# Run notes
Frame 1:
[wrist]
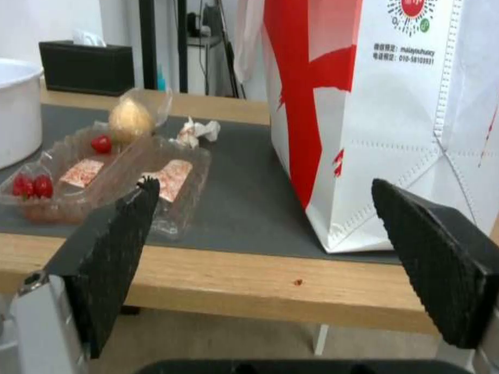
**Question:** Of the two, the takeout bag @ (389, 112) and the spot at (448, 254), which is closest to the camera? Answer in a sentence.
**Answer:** In the depth comparison of the takeout bag @ (389, 112) and the spot at (448, 254), the closer one is the spot at (448, 254).

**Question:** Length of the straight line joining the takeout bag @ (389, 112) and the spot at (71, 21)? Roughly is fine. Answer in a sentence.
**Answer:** The estimated distance from the spot at (71, 21) to the takeout bag @ (389, 112) is 93 centimeters.

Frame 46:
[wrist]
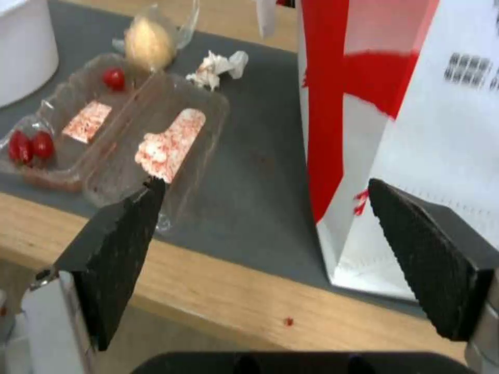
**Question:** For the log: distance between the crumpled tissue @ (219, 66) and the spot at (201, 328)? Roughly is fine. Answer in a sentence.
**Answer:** As the crow flies, the crumpled tissue @ (219, 66) to the spot at (201, 328) is 32 centimeters.

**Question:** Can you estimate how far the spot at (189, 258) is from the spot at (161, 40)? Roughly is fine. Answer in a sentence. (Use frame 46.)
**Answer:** The estimated distance from the spot at (189, 258) to the spot at (161, 40) is 30 centimeters.

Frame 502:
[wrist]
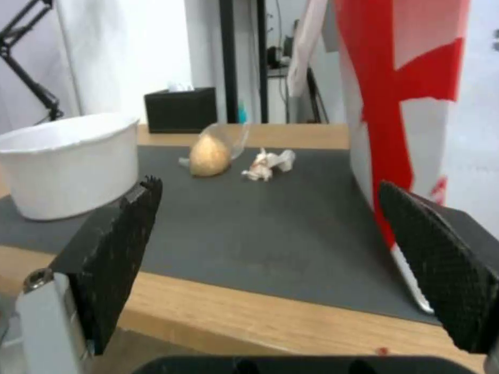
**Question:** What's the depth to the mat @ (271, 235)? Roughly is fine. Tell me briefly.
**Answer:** The mat @ (271, 235) sits 34 centimeters from the camera.

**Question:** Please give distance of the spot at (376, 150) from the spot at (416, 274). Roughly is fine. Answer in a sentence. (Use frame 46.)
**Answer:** As the crow flies, the spot at (376, 150) to the spot at (416, 274) is 10 centimeters.

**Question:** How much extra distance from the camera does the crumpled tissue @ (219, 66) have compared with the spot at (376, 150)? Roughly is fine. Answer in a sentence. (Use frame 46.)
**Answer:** Depth-wise, the crumpled tissue @ (219, 66) exceeds the spot at (376, 150) by 24 centimeters.

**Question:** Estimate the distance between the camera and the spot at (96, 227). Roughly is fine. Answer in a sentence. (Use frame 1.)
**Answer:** The estimated depth of the spot at (96, 227) from the camera is 9 centimeters.

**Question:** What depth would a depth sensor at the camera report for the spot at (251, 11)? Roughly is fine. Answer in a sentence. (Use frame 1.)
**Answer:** Looking through the camera, the spot at (251, 11) is about 30 centimeters away.

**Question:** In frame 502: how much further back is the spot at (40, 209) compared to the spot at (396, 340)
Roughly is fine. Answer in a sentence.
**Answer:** The extra depth of the spot at (40, 209) over the spot at (396, 340) is 18 centimeters.

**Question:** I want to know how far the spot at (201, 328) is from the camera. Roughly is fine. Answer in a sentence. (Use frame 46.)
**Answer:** From where the picture was taken, the spot at (201, 328) is about 23 centimeters away.

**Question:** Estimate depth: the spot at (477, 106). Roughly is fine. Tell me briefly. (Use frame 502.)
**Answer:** The depth at the spot at (477, 106) is 19 centimeters.

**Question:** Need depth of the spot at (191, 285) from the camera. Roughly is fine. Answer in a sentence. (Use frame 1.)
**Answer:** The spot at (191, 285) has a depth from the camera of 27 centimeters.

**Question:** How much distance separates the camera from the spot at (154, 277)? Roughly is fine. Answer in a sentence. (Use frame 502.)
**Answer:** The spot at (154, 277) lies at roughly 30 centimeters from the camera.

